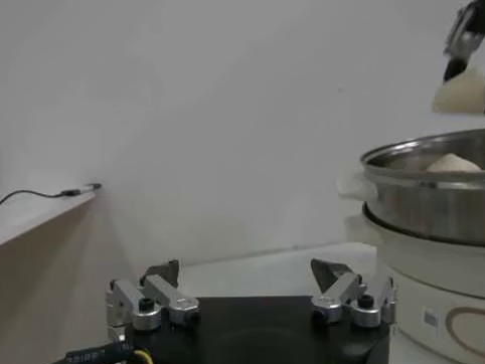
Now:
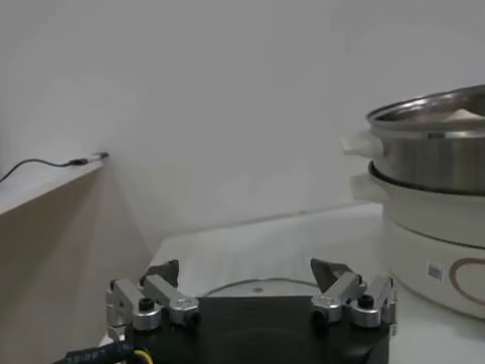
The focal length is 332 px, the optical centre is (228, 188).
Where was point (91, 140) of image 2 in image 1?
[84, 171]
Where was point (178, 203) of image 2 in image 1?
[170, 236]
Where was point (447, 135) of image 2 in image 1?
[439, 185]
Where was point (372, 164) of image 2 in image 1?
[366, 206]
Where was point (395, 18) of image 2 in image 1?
[385, 62]
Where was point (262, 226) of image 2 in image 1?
[254, 261]
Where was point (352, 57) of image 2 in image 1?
[344, 98]
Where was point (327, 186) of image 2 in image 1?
[320, 222]
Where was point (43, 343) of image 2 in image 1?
out of view
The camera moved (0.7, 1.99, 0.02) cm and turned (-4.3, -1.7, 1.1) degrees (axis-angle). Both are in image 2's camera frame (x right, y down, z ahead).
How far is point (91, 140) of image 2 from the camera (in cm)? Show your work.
Same point in image 1: (84, 171)
Lens distortion: small
With the camera's turn undone = (84, 171) rotated by (4.3, 1.7, -1.1) degrees = (94, 149)
Disparity in y = 149 − 140 = 9 px, too small to triangulate
Depth by eye ≈ 74.0 cm
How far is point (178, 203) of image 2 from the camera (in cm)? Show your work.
Same point in image 1: (170, 236)
Lens distortion: small
With the camera's turn undone = (170, 236) rotated by (4.3, 1.7, -1.1) degrees = (181, 212)
Disparity in y = 212 − 203 = 9 px, too small to triangulate
Depth by eye ≈ 76.1 cm
